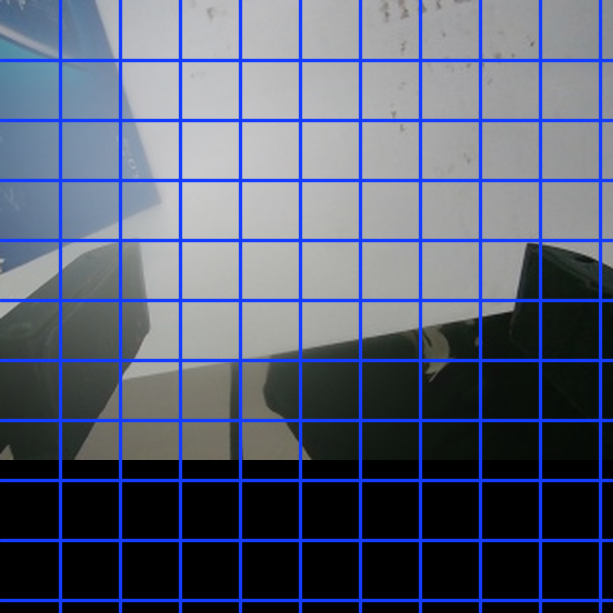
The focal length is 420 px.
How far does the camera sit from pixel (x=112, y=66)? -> 27.9 centimetres
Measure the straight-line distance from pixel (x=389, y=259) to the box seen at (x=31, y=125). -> 24.4 centimetres
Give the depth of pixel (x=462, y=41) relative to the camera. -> 28.2 centimetres
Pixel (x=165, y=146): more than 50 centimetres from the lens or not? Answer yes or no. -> no
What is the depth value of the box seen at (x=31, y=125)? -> 18.4 centimetres
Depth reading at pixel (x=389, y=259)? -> 32.0 centimetres
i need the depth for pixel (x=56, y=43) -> 21.9 centimetres
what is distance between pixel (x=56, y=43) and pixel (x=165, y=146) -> 9.9 centimetres
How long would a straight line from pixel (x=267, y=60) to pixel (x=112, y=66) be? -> 10.7 centimetres
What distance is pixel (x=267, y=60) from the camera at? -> 28.7 centimetres
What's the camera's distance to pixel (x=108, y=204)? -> 23.6 centimetres
